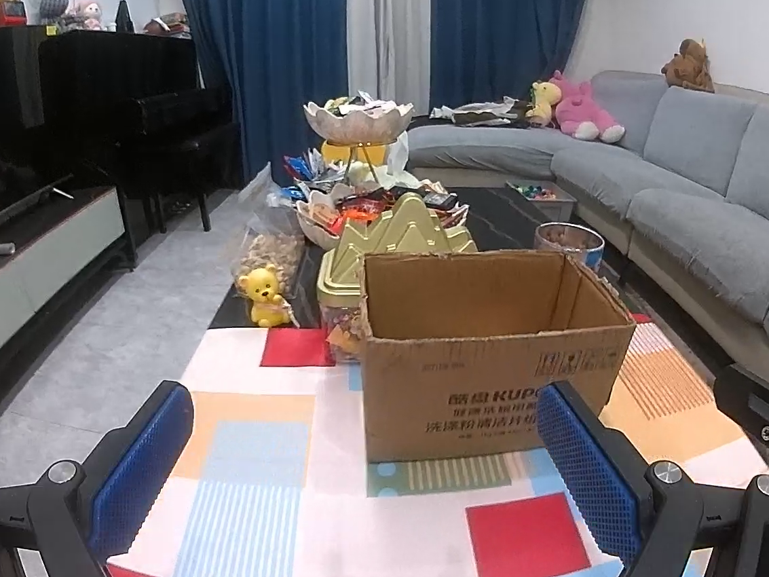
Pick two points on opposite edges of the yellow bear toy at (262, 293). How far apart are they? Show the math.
True size ~ 8.4 cm
Endpoints: (255, 269), (273, 326)
Size in pixels = sqrt((273 - 255)**2 + (326 - 269)**2) = 60 px
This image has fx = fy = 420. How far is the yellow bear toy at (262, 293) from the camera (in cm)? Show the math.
Distance from the camera = focal length * true size / size in pixels = 420 * 8.4 / 60 = 58.8 cm
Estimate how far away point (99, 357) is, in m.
1.127
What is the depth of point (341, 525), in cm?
30.4
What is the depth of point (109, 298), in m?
1.460
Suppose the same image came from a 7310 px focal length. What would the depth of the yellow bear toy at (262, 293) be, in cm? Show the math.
Distance from the camera = focal length * true size / size in pixels = 7310 * 8.4 / 60 = 1023.4 cm
